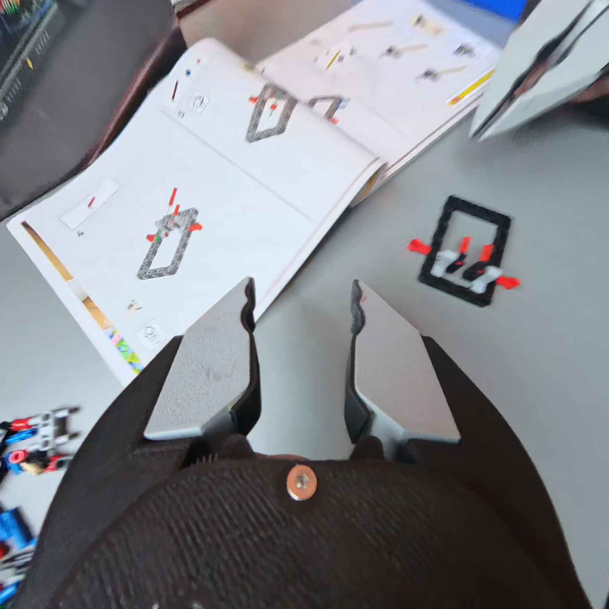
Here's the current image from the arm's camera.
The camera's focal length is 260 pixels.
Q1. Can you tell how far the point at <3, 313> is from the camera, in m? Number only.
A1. 0.193

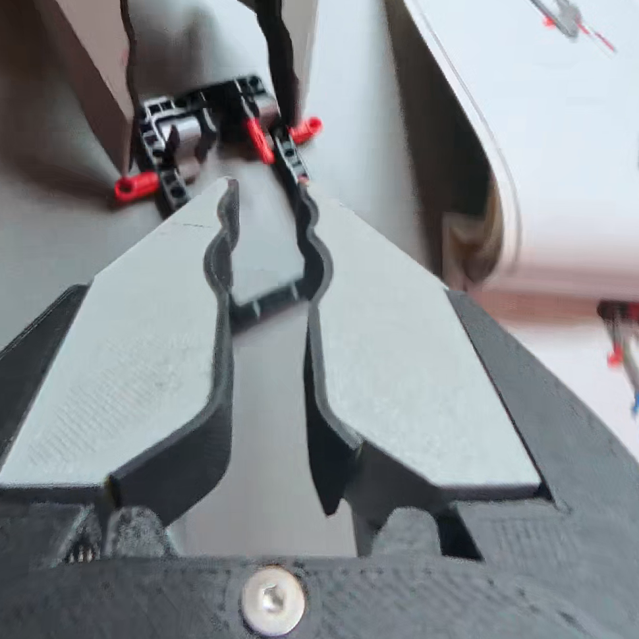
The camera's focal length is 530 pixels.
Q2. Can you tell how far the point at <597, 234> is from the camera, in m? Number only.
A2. 0.207

